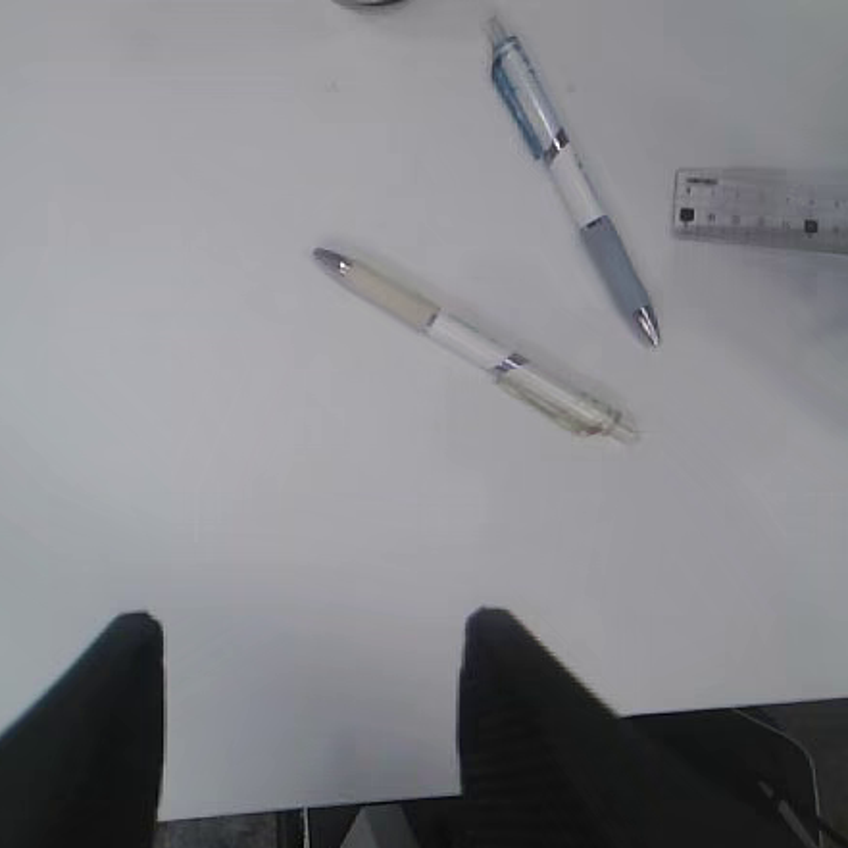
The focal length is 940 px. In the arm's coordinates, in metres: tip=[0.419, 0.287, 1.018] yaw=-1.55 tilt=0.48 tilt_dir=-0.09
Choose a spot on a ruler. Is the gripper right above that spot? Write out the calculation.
Ruler: pixel (791, 210)
Going straight down, the gripper lands at: (267, 579)
Offset right in the image ≈ 0.213 m
Offset up in the image ≈ 0.152 m
Image right, in the arm's axes = (cos(yaw), sin(yaw)) = (cos(-1.55), sin(-1.55)) = (0.021, -1.000)
Image up, in the arm's axes = (-sin(yaw), cos(yaw)) = (1.000, 0.021)
Move = offset right × image right + offset up × image up = 0.213 × (0.021, -1.000) + 0.152 × (1.000, 0.021) = (0.156, -0.210) m
Goal = tip + move = (0.419, 0.287) + (0.156, -0.210) = (0.575, 0.077) m
Distance to move = √(0.156² + (-0.210)²) = 0.262 m
Lined up (within 0.02 m)? 0.262 ≥ 0.02, so no
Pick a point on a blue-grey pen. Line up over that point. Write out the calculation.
Blue-grey pen: pixel (514, 77)
Going straight down, the gripper lands at: (267, 579)
Offset right in the image ≈ 0.096 m
Offset up in the image ≈ 0.200 m
Image right, in the arm's axes = (cos(yaw), sin(yaw)) = (cos(-1.55), sin(-1.55)) = (0.021, -1.000)
Image up, in the arm's axes = (-sin(yaw), cos(yaw)) = (1.000, 0.021)
Move = offset right × image right + offset up × image up = 0.096 × (0.021, -1.000) + 0.200 × (1.000, 0.021) = (0.202, -0.092) m
Goal = tip + move = (0.419, 0.287) + (0.202, -0.092) = (0.621, 0.195) m
Distance to move = √(0.202² + (-0.092)²) = 0.222 m
Already lined up (within 0.02 m)? 0.222 ≥ 0.02, so no
